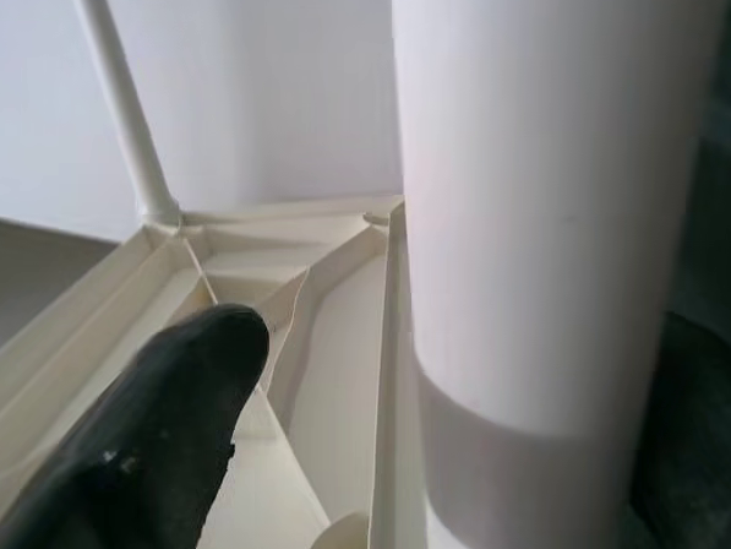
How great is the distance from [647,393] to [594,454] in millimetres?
11

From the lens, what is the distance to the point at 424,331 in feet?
0.223

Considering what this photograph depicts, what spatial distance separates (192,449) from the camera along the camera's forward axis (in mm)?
70

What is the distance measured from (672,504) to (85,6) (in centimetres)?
54.8

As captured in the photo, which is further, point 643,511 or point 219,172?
point 219,172

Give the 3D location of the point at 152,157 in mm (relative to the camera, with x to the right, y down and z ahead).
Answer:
(-226, -124, 522)

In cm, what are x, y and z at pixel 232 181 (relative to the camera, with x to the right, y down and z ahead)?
(-15.3, -10.5, 56.2)

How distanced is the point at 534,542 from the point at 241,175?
0.536m

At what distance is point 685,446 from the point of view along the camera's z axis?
0.062 metres

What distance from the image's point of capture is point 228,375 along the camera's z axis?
81 millimetres

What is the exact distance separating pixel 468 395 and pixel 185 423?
39mm

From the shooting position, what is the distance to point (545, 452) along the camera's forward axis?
6.4 centimetres

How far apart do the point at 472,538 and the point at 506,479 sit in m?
0.016

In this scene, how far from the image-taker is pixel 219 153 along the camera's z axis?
21.73 inches

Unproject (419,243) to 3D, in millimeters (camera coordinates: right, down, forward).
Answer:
(7, -4, 64)

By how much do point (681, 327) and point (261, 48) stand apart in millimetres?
521

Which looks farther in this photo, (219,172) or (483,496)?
(219,172)

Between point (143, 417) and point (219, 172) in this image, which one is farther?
point (219, 172)

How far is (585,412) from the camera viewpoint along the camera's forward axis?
0.061m

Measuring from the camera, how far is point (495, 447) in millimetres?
66

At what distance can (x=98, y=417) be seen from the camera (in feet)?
0.203
